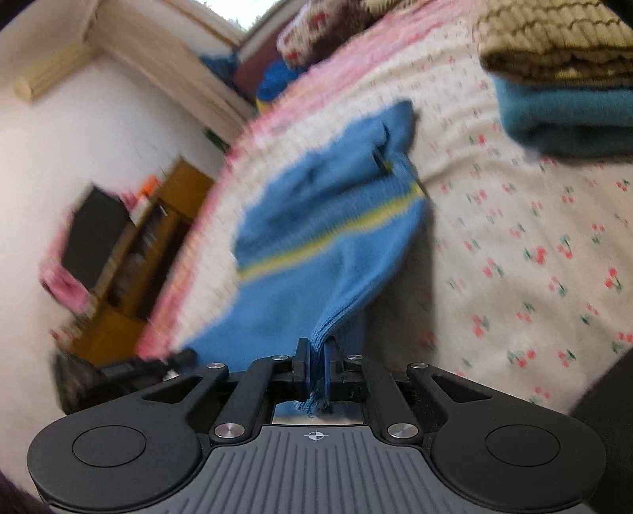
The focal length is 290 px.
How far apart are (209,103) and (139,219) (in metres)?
1.41

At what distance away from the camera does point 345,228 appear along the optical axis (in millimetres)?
343

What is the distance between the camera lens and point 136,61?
1767 millimetres

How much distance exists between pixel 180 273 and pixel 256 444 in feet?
3.01

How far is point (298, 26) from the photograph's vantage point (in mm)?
1332

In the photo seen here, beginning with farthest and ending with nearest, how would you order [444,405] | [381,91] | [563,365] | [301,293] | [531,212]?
[381,91] > [301,293] > [531,212] > [563,365] > [444,405]

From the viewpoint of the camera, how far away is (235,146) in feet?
4.42

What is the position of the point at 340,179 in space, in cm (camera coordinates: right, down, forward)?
(2.9, -11.8, 35.7)

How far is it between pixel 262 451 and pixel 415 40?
31.34 inches

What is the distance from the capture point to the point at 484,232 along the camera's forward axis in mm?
216

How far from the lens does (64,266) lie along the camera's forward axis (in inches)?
49.35

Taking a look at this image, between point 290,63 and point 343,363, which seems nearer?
point 343,363

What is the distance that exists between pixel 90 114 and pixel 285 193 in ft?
7.95

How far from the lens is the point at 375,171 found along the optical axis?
0.32 m

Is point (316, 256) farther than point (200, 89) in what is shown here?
No

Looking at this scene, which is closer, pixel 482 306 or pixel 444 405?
pixel 444 405

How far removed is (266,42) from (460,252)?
8.095 ft

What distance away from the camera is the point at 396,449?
0.05m

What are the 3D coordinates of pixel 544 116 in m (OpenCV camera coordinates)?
(0.174, -0.120, 0.151)

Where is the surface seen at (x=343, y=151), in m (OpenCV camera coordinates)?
(0.037, -0.172, 0.392)

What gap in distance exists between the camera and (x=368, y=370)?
0.296 ft

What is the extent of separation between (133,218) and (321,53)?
153.7 centimetres

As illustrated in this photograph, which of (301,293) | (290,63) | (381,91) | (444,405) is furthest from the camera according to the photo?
(290,63)
